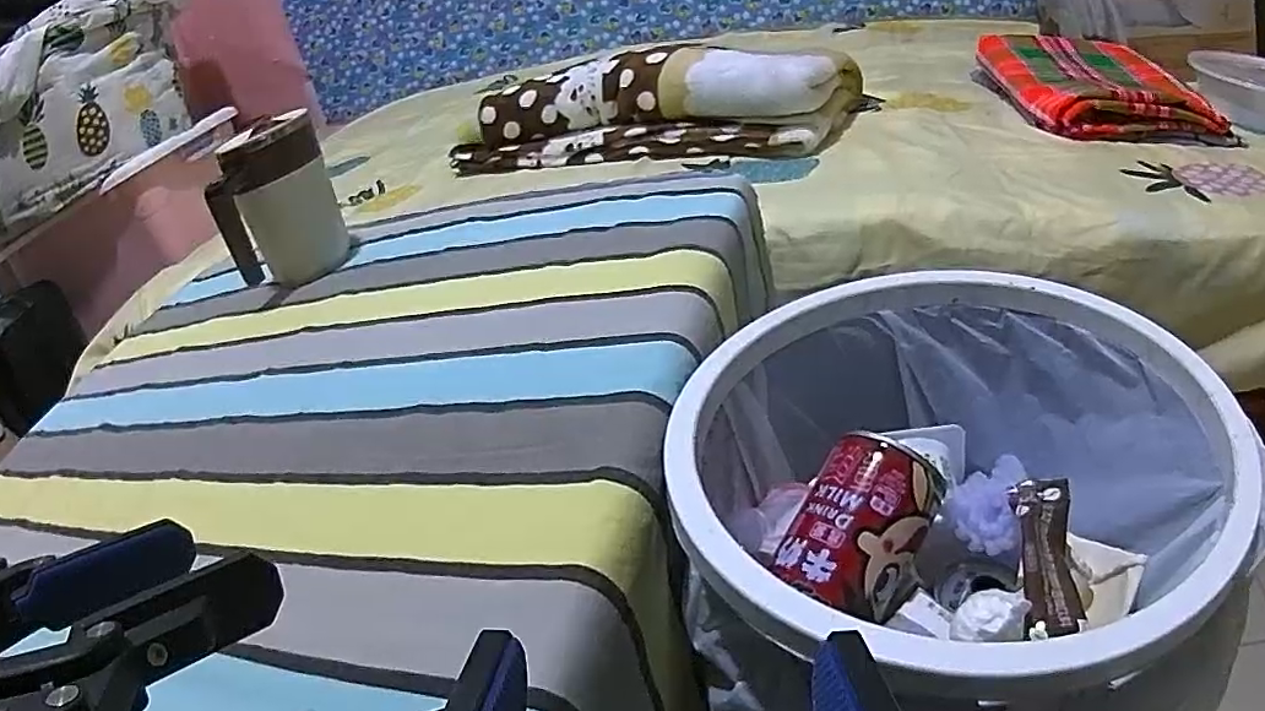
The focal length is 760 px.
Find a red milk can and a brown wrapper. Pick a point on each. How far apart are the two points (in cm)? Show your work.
Red milk can: pixel (851, 542), depth ≈ 27.5 cm
Brown wrapper: pixel (1042, 553), depth ≈ 25.4 cm
Offset across the image ≈ 7.0 cm
Depth offset = 27.5 - 25.4 = 2.1 cm
Total distance = √(offset across the image² + depth offset²) = √(7.0² + 2.1²) = 7.3 cm
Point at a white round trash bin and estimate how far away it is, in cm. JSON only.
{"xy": [1201, 387], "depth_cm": 25.9}
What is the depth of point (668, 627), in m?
0.303
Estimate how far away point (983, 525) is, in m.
0.291
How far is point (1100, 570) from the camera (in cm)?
27.6
